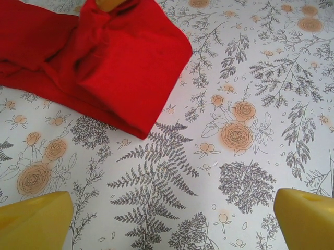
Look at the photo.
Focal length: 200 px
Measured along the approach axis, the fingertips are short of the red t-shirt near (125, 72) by 16.7 cm.
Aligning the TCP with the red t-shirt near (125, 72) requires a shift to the left.
